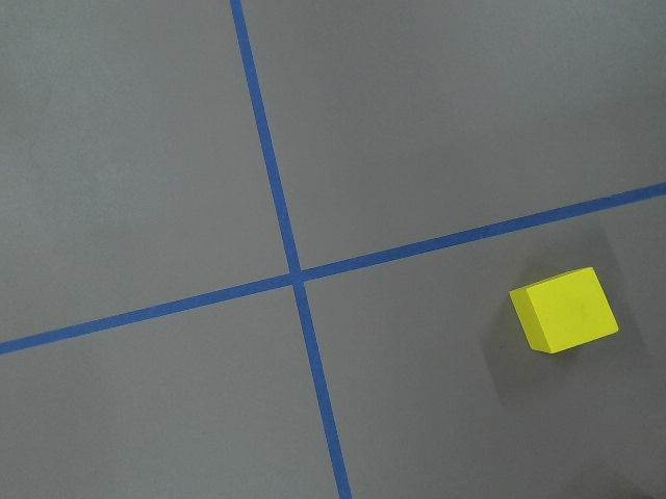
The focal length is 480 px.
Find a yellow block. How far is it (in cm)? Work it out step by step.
Location: (565, 312)
Endpoints: (522, 325), (606, 297)
Apparent size = √((606 - 522)² + (325 - 297)²) = 89 px
Actual size ≈ 6.4 cm
Depth = focal length × actual size / apparent size = 480 × 6.4 / 89 = 34.5 cm
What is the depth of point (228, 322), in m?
0.42
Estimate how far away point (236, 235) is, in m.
0.42
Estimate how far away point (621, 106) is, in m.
0.41
